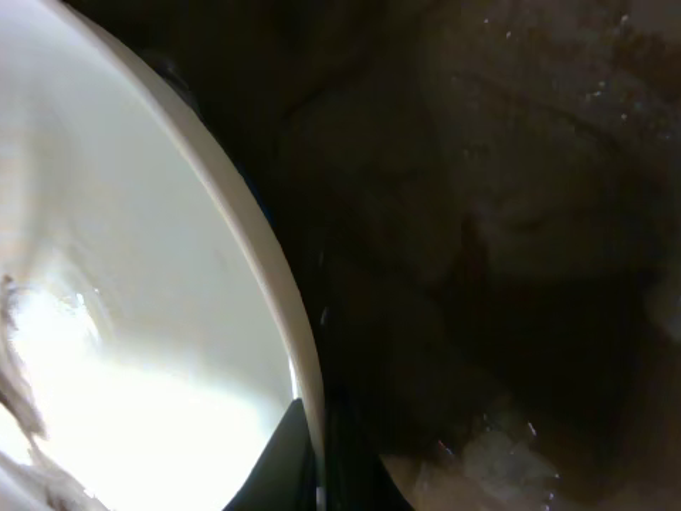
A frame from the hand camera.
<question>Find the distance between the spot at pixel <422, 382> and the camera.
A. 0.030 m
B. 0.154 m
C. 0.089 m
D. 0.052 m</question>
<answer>C</answer>
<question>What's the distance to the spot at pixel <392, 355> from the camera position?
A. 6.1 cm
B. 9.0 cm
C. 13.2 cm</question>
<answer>B</answer>
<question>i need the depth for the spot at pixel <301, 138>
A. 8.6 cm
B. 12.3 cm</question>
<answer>A</answer>
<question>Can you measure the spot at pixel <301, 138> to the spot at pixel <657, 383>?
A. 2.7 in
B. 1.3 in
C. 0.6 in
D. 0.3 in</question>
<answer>A</answer>
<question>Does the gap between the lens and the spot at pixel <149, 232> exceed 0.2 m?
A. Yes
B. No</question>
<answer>B</answer>
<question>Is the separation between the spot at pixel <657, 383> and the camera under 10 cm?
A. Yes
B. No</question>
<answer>A</answer>
